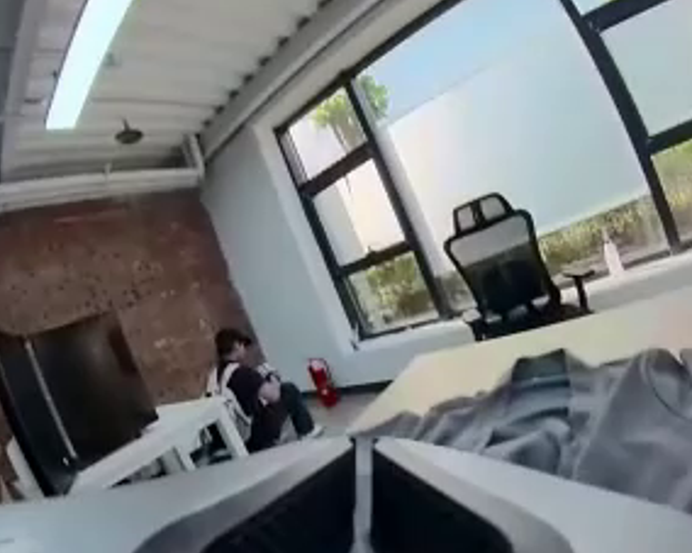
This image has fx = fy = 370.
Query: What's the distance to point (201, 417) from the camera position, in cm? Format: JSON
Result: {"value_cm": 135}
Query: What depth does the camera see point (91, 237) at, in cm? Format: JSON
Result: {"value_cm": 290}
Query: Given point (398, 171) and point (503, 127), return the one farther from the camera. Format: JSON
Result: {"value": "point (398, 171)"}
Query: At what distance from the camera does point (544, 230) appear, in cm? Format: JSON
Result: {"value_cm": 224}
